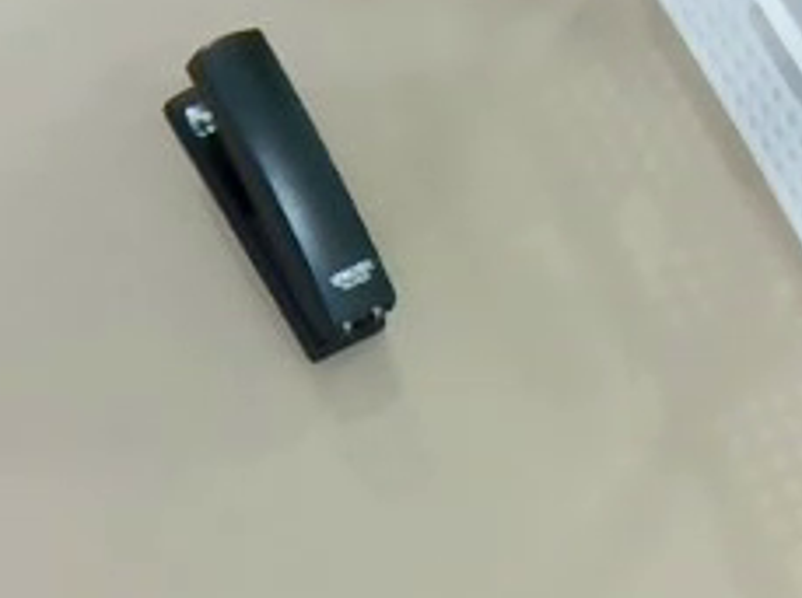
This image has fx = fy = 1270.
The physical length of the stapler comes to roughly 4.7in.
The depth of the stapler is 17.1in.
